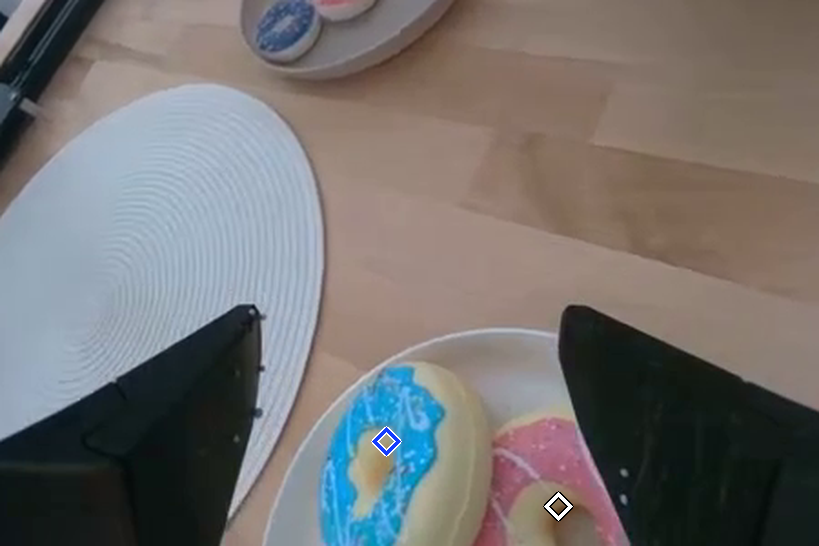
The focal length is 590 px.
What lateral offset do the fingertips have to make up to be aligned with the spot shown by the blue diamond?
0.2 in to the left

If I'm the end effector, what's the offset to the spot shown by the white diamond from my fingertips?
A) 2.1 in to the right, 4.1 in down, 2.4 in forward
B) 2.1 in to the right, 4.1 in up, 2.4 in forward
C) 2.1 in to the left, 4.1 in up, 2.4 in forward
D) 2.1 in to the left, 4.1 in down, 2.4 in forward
A) 2.1 in to the right, 4.1 in down, 2.4 in forward

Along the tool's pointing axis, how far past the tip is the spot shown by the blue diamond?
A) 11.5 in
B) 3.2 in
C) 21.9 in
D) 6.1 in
B) 3.2 in

